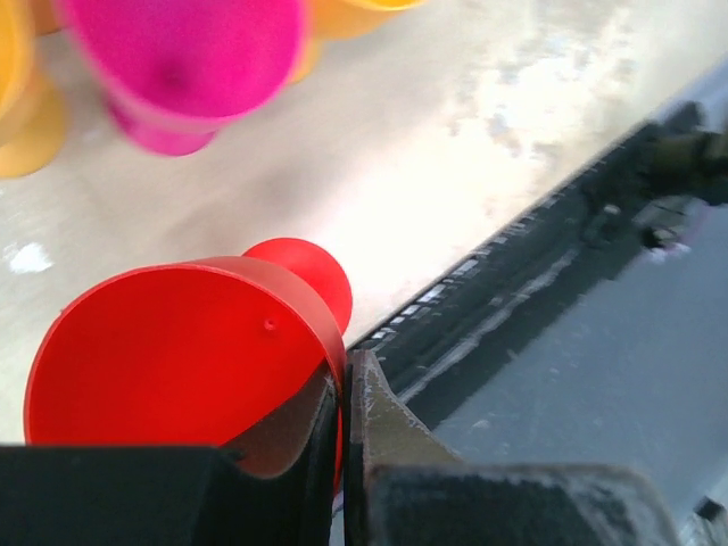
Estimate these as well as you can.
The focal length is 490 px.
Is the spot at (485, 249) further away from the camera than the spot at (106, 395)? Reply YES or NO.
YES.
Need depth of the spot at (83, 157) from the camera. A rough figure will do.
31 centimeters.
What is the distance between the spot at (539, 124) and the spot at (83, 157), measured point to point? A rough figure will do.
38 centimeters.
Tell me how far it is between the spot at (469, 344) and the spot at (408, 57). A rough figure will do.
25 centimeters.
What's the z-distance of the spot at (408, 57) from the camera? A rough figure will do.
40 centimeters.
Please estimate how far the spot at (485, 249) lies from the spot at (106, 395). A rough figure will do.
36 centimeters.
The spot at (635, 300) vs the spot at (469, 344), which is nearer the lens?
The spot at (469, 344).
